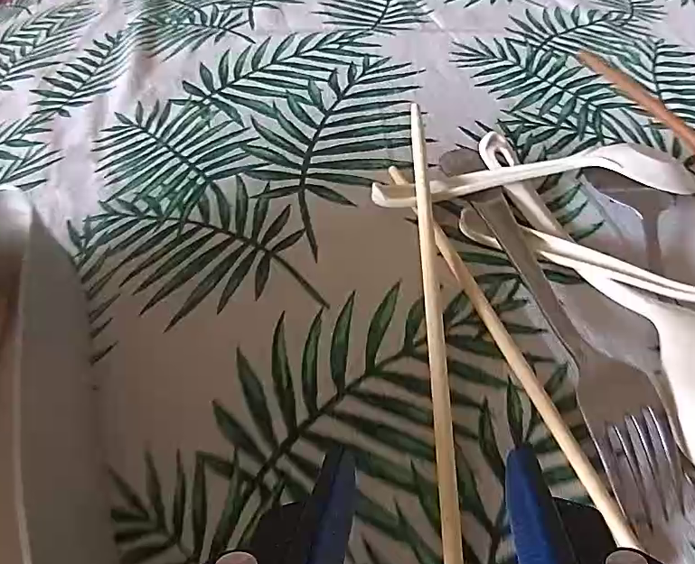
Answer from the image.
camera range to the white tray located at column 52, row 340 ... 16.3 centimetres
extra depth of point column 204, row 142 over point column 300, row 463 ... 10.3 centimetres
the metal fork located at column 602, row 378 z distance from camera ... 15.9 centimetres
